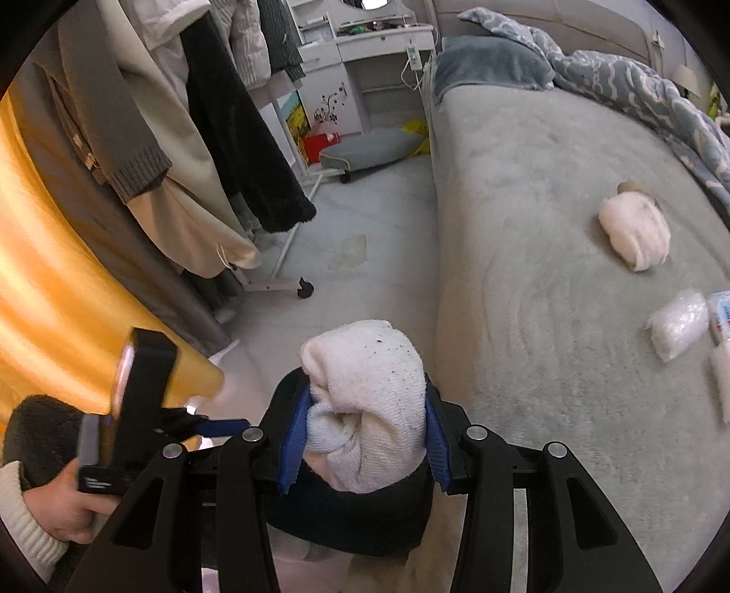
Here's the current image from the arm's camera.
distance camera the surface at (403, 93)
Reply in plain English.
Maybe 52in.
which is deeper the surface at (231, 256) or the surface at (189, 354)
Reply in plain English.
The surface at (189, 354).
How far off is the surface at (189, 354) from the surface at (503, 228)? Reply in plain English.
Close to 27in.
Let me know the depth of the surface at (305, 273). Reply in plain English.
It's roughly 35in from the lens.
